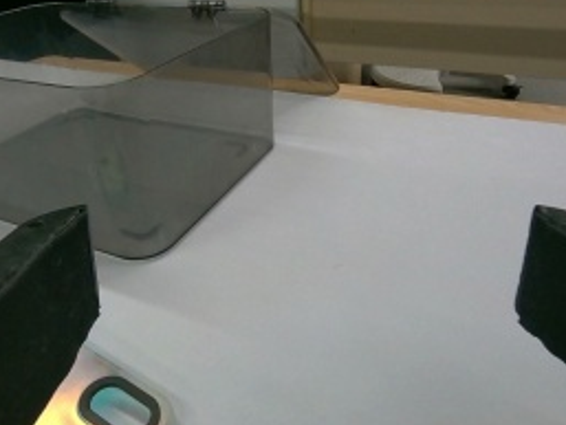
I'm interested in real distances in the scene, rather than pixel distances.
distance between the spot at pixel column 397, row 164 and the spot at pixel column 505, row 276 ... 11.9 cm.
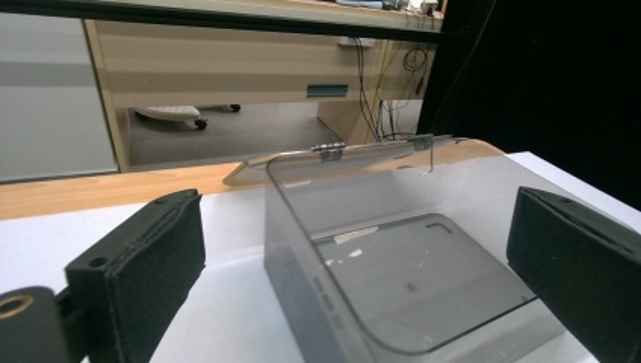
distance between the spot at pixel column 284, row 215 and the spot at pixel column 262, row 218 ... 13.6 cm.
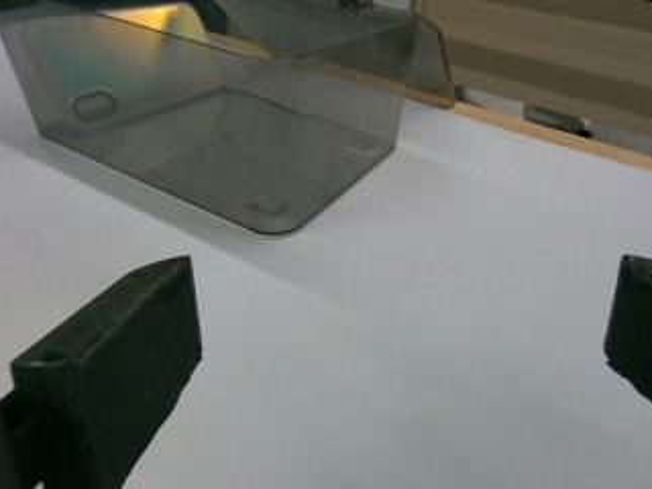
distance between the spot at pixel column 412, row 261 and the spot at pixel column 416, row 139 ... 16.1 cm.
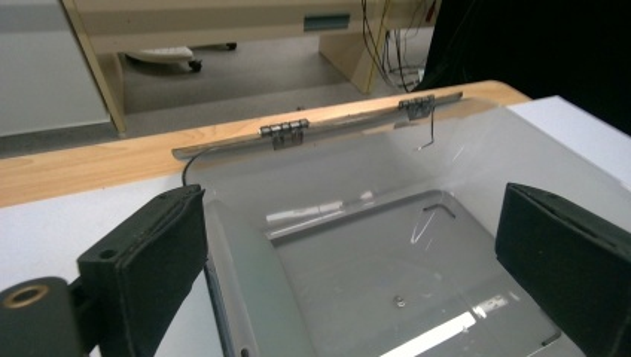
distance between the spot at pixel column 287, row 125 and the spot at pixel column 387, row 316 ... 14.2 cm.
